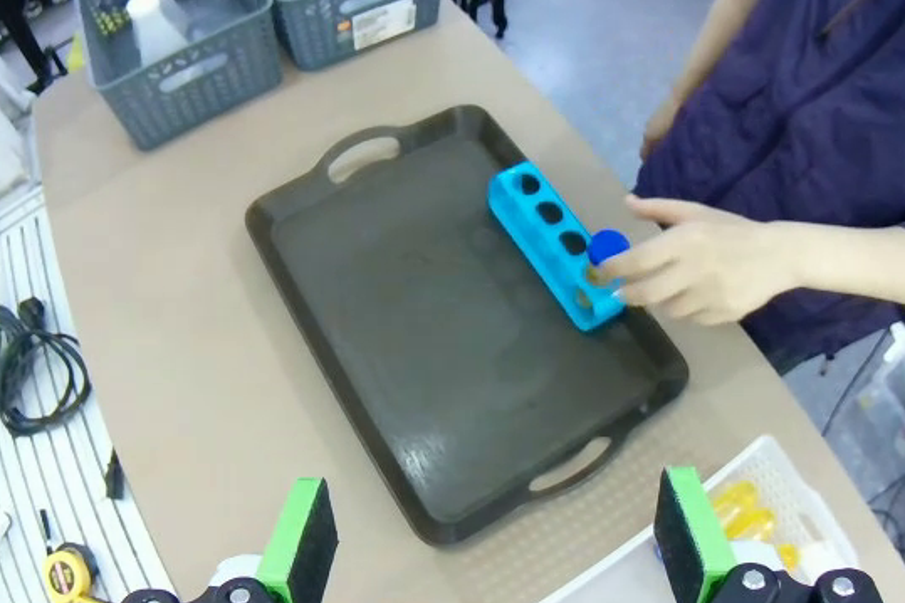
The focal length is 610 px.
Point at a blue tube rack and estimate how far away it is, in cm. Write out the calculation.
Pixel: (528, 205)
Edge pixels: (503, 171), (610, 318)
Span in the image = √((610 − 503)² + (318 − 171)²) = 182 px
Real span ≈ 17.4 cm
Distance from the camera = focal length × real span ÷ span in the image = 610 × 17.4 ÷ 182 = 58.3 cm
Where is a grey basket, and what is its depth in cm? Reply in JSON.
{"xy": [229, 66], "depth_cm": 60.8}
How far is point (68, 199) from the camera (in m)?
0.613
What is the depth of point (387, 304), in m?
0.575
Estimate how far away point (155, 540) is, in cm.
47.6
